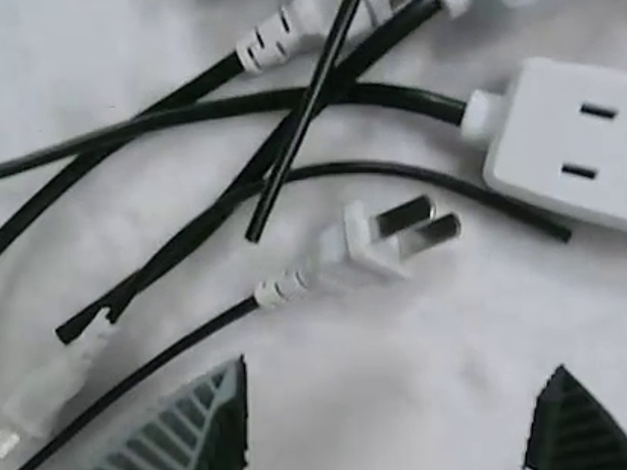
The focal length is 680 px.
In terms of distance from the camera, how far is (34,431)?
7.44 inches

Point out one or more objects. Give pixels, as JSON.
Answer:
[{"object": "thin black cord", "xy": [185, 341]}]

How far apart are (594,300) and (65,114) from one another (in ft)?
0.47

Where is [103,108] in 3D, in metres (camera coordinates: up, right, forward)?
(0.034, -0.057, 0.185)

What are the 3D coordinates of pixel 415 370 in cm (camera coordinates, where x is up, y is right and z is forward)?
(-3.4, 2.6, 17.2)

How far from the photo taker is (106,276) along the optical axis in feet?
0.62

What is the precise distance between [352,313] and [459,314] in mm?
27

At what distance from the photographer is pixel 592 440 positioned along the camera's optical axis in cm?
10.1

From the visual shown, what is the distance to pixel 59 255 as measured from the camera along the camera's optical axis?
192 millimetres

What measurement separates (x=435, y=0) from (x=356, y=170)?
0.04 metres

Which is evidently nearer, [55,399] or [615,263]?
[615,263]

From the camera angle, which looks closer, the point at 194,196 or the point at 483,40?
the point at 483,40

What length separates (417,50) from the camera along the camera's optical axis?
165 millimetres

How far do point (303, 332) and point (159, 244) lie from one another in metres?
0.05

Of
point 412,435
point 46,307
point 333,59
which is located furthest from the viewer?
point 46,307

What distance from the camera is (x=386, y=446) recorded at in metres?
0.17

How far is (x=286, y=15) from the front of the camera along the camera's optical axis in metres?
0.16

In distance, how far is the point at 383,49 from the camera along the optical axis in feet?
0.50
